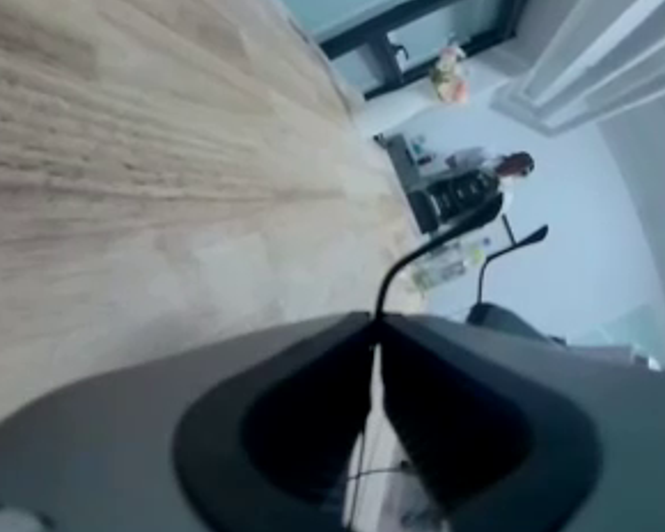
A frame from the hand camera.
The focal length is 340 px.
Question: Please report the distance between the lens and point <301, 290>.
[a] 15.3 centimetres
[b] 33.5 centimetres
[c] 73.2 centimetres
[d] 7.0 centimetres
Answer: b

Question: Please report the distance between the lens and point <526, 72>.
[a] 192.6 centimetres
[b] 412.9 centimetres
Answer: a

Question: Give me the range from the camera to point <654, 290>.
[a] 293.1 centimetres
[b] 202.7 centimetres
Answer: a

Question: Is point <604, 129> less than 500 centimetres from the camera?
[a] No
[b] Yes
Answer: b

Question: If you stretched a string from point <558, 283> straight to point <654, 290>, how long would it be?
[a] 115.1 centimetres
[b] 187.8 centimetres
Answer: a

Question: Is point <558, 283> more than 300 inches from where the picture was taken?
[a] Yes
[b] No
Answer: b

